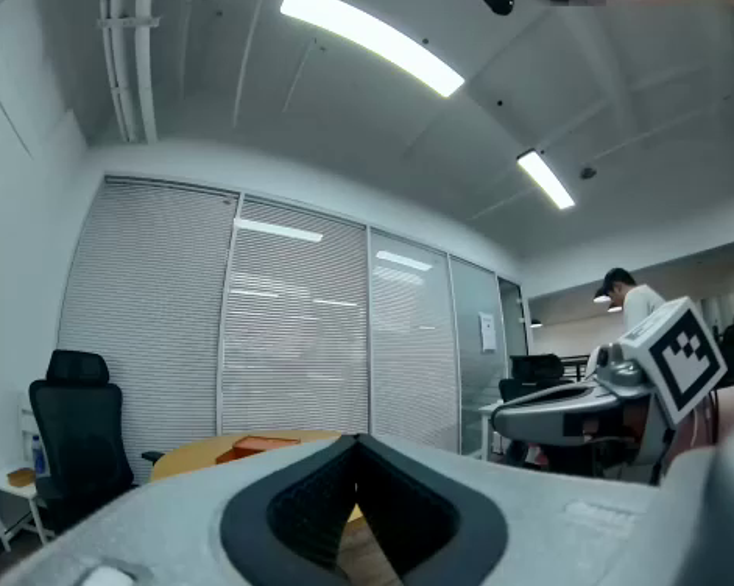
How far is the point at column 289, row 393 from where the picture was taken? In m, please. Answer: I'd say 1.460 meters.
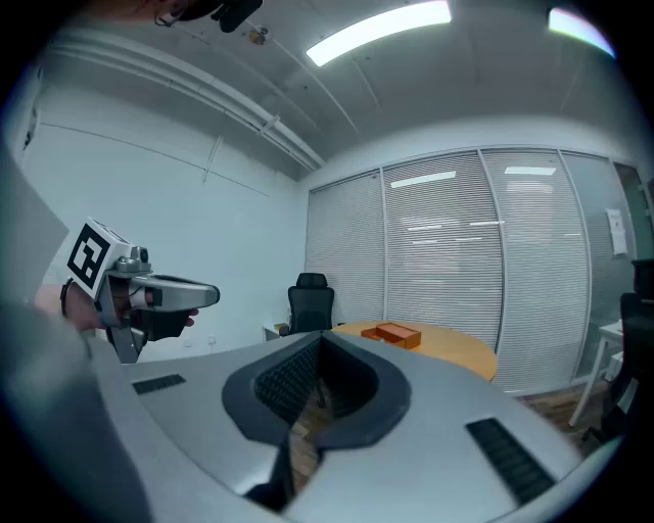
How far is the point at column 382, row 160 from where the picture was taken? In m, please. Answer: I'd say 1.652 meters.
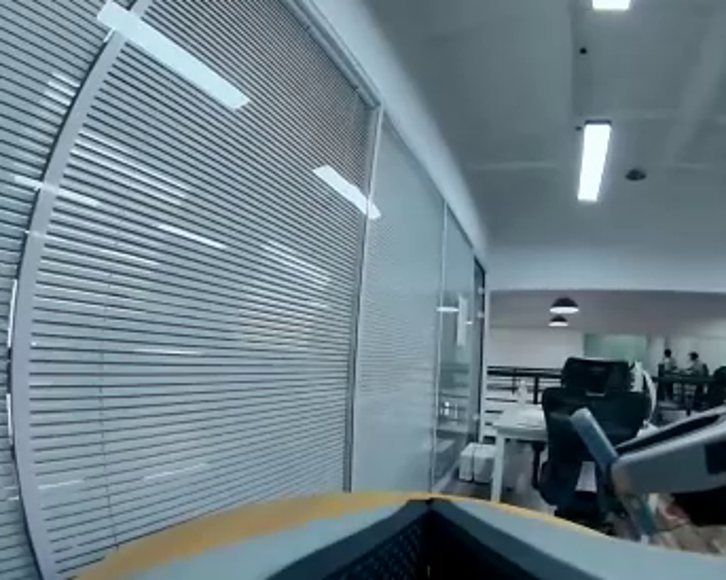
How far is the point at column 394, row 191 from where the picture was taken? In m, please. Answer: I'd say 1.821 meters.
